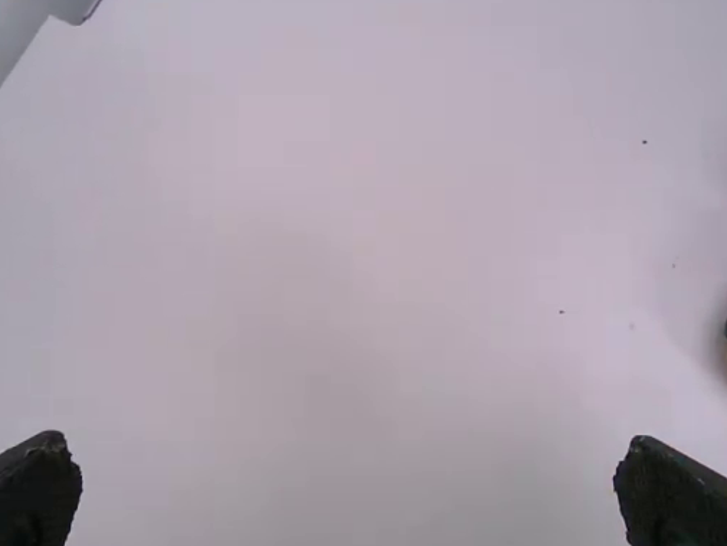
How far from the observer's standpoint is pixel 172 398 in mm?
234

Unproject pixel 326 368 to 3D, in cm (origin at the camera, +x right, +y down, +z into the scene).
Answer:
(-1.5, 3.7, 22.0)

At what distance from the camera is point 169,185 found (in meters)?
0.262

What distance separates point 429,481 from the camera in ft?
0.658

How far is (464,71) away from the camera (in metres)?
0.238

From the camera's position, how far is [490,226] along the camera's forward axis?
8.59 inches

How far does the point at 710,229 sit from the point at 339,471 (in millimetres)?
157

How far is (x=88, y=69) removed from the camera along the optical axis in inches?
11.64

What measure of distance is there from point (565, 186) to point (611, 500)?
110 mm

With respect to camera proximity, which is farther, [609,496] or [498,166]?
[498,166]

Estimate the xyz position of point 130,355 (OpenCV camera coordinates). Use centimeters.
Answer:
(-10.3, 3.6, 24.4)

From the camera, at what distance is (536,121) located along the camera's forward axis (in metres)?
0.224

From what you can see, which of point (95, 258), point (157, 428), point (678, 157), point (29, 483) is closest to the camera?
point (29, 483)

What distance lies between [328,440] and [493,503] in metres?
0.062

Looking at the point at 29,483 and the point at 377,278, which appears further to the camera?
the point at 377,278

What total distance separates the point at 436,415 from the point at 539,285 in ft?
0.197

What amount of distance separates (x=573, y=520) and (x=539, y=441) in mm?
26

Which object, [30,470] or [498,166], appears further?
[498,166]

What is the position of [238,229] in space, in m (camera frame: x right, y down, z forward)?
(-0.055, -0.019, 0.246)

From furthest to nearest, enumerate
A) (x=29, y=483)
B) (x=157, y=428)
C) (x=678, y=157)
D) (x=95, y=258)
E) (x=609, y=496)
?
(x=95, y=258)
(x=157, y=428)
(x=678, y=157)
(x=609, y=496)
(x=29, y=483)

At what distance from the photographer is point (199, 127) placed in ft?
0.872

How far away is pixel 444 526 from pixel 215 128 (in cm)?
19.6

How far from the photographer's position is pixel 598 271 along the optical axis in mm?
204
